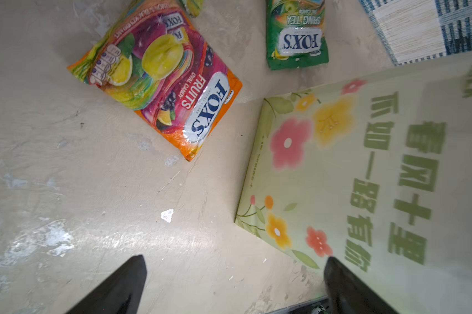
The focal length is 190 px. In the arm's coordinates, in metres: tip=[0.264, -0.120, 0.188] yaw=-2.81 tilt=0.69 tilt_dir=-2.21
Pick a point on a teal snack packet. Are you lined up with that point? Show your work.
Teal snack packet: pixel (296, 46)
Where the gripper would land, going straight down: (153, 191)
Gap right in the image ≈ 0.234 m
Gap up in the image ≈ 0.211 m
Image right, in the arm's axes = (cos(yaw), sin(yaw)) = (cos(-2.81), sin(-2.81)) = (-0.946, -0.326)
Image up, in the arm's axes = (-sin(yaw), cos(yaw)) = (0.326, -0.946)
Move = gap right · image right + gap up · image up = 0.234 · (-0.946, -0.326) + 0.211 · (0.326, -0.946) = (-0.153, -0.276) m
Goal = tip + move = (0.264, -0.120) + (-0.153, -0.276) = (0.111, -0.396) m
Distance to move = √((-0.153)² + (-0.276)²) = 0.316 m
Lined up (within 0.02 m)? 0.316 ≥ 0.02, so no
